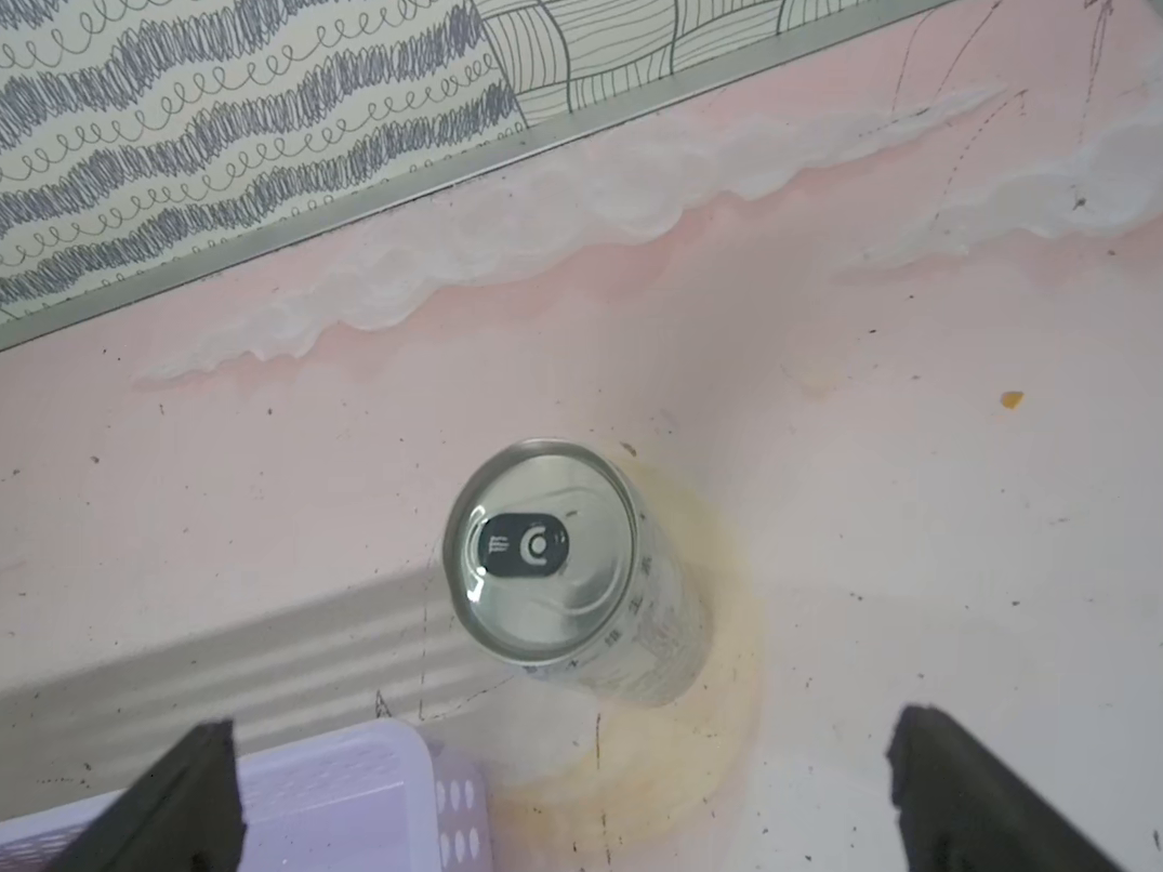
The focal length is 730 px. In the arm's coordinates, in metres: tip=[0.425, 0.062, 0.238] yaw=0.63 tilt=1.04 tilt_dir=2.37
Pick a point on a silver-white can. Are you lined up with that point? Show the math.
Silver-white can: at (566, 582)
Where the gripper would land if it went straight down: (727, 801)
Gap right in the image ≈ -0.022 m
Gap up in the image ≈ 0.042 m
Image right, in the arm's axes = (cos(yaw), sin(yaw)) = (cos(0.63), sin(0.63)) = (0.808, 0.589)
Image up, in the arm's axes = (-sin(yaw), cos(yaw)) = (-0.589, 0.808)
Move = gap right × image right + gap up × image up = -0.022 × (0.808, 0.589) + 0.042 × (-0.589, 0.808) = (-0.043, 0.021) m
New position = tip + move = (0.425, 0.062) + (-0.043, 0.021) = (0.382, 0.083) m
Distance to move = √((-0.043)² + 0.021²) = 0.048 m
Lined up (within 0.02 m)? 0.048 ≥ 0.02, so no
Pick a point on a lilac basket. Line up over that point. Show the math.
Lilac basket: at (365, 857)
Where the gripper would land if it went straight down: (727, 801)
Gap right in the image ≈ -0.150 m
Gap up in the image ≈ -0.018 m
Image right, in the arm's axes = (cos(yaw), sin(yaw)) = (cos(0.63), sin(0.63)) = (0.808, 0.589)
Image up, in the arm's axes = (-sin(yaw), cos(yaw)) = (-0.589, 0.808)
Move = gap right × image right + gap up × image up = -0.150 × (0.808, 0.589) + (-0.018) × (-0.589, 0.808) = (-0.111, -0.103) m
New position = tip + move = (0.425, 0.062) + (-0.111, -0.103) = (0.314, -0.041) m
Distance to move = √((-0.111)² + (-0.103)²) = 0.151 m
Lined up to begin with (within 0.02 m)? 0.151 ≥ 0.02, so no
